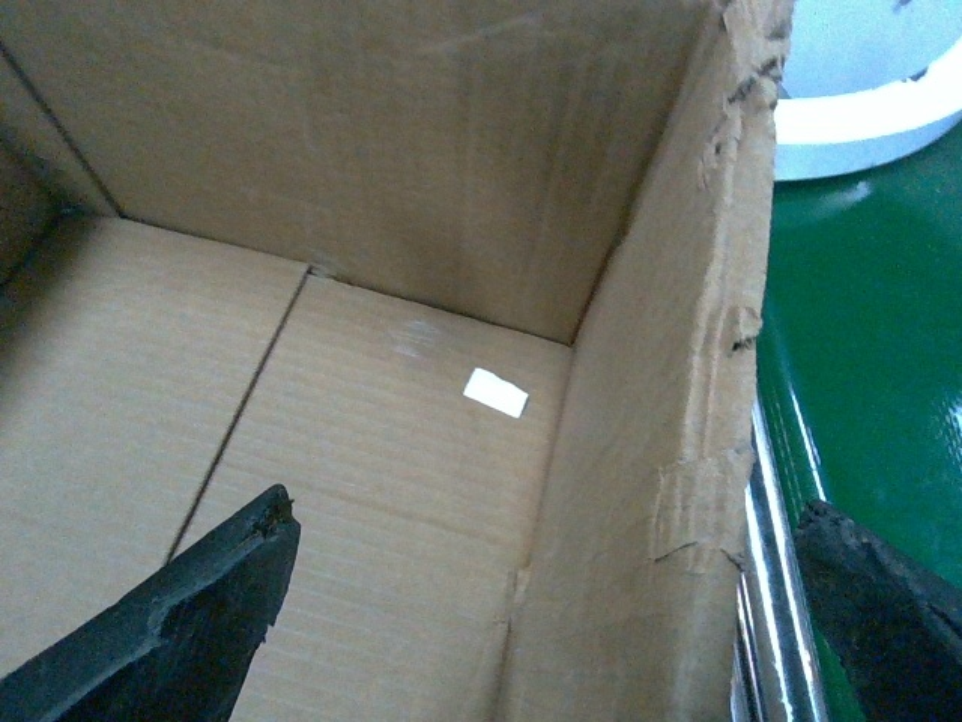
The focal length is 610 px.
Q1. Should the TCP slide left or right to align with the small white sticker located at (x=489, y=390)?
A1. Left.

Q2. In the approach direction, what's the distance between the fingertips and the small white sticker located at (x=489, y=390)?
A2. 180 mm.

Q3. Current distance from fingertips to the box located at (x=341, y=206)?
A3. 209 mm.

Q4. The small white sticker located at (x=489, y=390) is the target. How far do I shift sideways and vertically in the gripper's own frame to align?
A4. Left 12 mm, down 89 mm.

